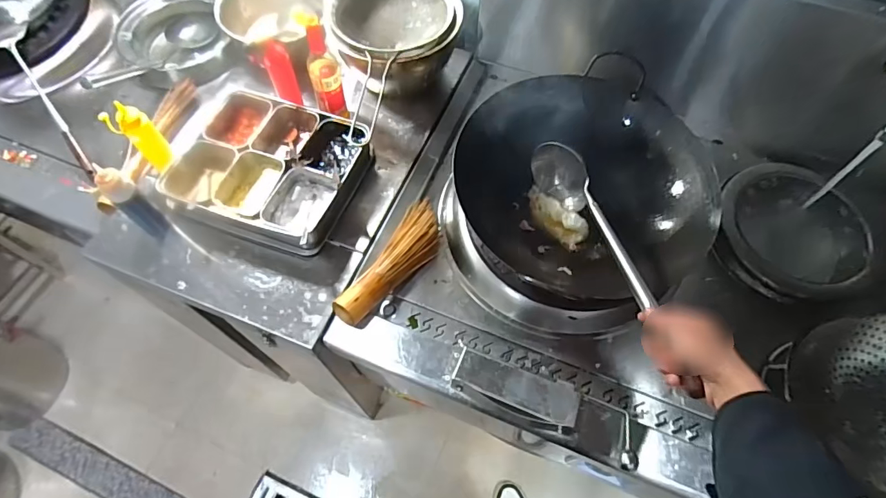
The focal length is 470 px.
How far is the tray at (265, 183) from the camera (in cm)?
91.3
